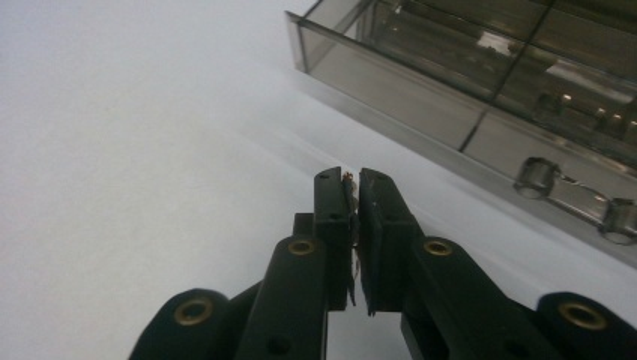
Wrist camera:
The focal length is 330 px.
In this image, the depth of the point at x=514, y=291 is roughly 5 in.
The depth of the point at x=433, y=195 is 6 in.
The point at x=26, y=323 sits 5 in from the camera.
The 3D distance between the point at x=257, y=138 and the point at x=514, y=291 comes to 5 in.
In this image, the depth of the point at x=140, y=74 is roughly 8 in.
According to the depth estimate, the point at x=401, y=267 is 3 in from the camera.
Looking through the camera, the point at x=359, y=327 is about 5 in away.
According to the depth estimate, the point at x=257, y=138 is 7 in from the camera.
